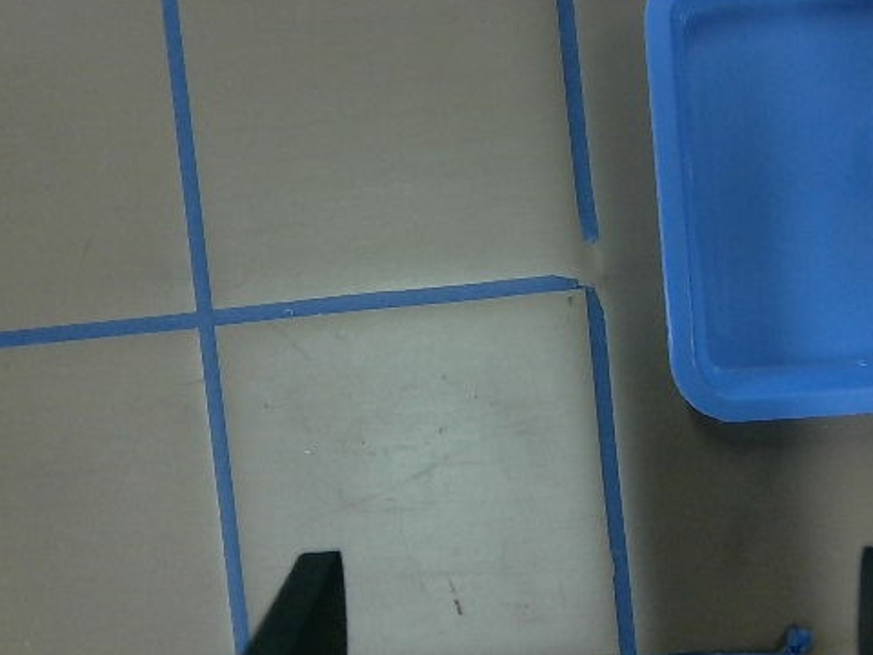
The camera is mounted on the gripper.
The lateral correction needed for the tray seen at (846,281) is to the right.
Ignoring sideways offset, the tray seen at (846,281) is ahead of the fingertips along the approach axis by 34.5cm.
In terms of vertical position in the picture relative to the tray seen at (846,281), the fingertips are further down.
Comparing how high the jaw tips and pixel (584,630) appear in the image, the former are higher.
